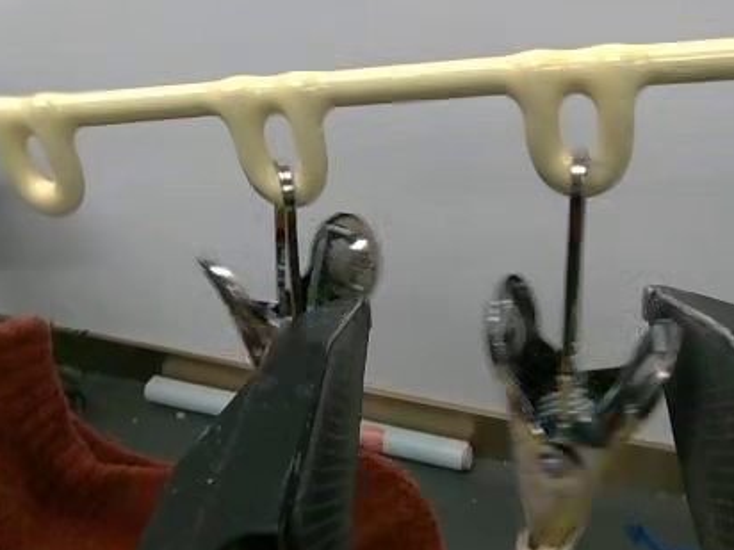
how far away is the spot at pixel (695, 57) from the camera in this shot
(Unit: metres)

0.091 metres.

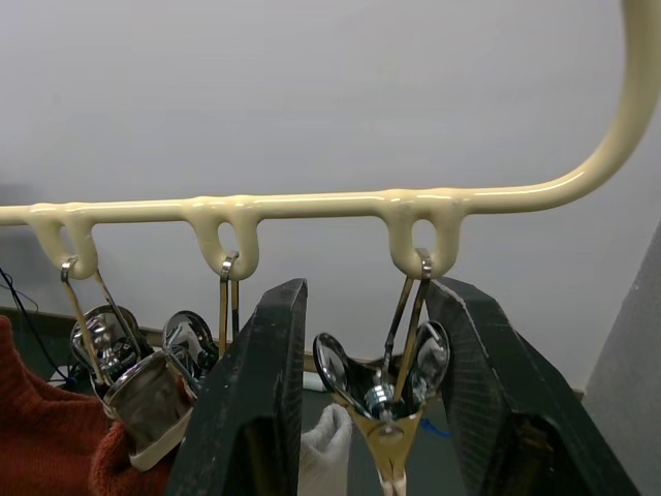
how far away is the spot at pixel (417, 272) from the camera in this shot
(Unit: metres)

0.098 metres.

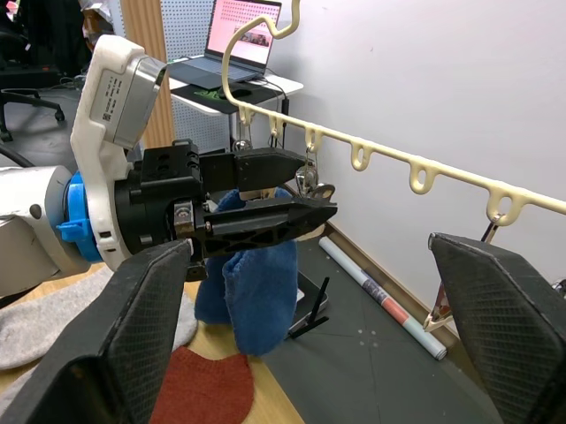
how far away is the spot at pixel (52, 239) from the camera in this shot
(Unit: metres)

0.159 metres.

